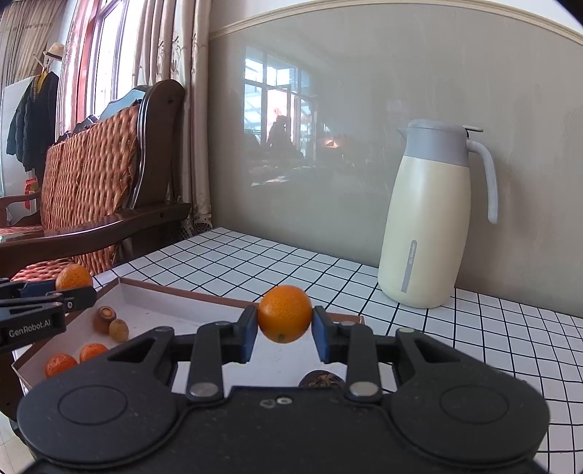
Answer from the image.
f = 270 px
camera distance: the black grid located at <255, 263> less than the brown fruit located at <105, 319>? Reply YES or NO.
NO
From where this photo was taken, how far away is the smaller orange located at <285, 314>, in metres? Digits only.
0.131
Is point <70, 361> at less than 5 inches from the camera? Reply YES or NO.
NO
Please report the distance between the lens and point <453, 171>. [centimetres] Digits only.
30.5
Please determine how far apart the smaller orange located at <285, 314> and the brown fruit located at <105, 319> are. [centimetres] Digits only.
27.0
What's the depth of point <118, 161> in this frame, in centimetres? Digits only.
60.3
